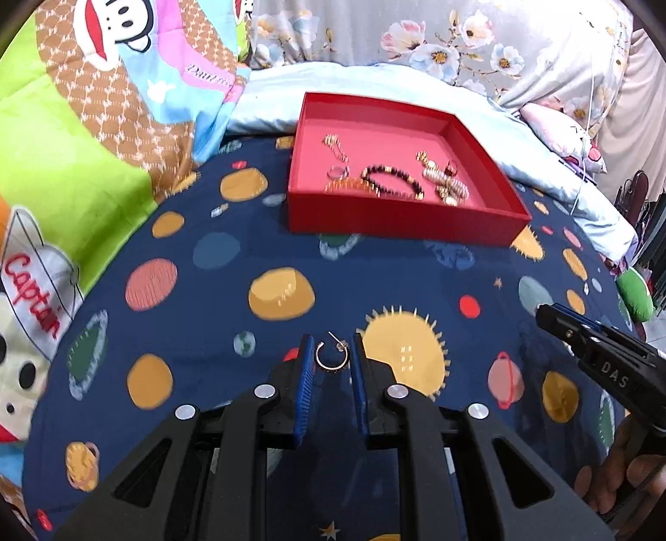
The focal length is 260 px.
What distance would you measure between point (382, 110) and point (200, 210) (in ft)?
0.976

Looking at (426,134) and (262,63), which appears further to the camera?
(262,63)

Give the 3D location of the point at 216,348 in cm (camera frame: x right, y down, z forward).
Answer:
(-7.2, 4.8, 14.8)

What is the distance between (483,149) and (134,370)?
42.7cm

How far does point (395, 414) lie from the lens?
0.069 m

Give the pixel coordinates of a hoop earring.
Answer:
(331, 358)

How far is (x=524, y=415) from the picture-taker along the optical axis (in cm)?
12.9

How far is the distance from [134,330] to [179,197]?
17.1 cm

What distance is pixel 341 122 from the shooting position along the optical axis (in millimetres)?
357

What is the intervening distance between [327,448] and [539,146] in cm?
110.0

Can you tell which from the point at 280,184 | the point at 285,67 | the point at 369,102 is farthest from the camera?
the point at 285,67

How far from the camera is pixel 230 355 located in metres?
0.146

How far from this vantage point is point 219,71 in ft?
1.345

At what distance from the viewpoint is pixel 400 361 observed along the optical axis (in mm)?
156

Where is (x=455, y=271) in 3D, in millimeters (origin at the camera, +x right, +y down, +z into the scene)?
(106, 1, 213)

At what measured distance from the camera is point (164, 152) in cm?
25.9

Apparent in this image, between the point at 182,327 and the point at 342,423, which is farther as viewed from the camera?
the point at 182,327

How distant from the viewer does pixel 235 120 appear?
35.6 cm
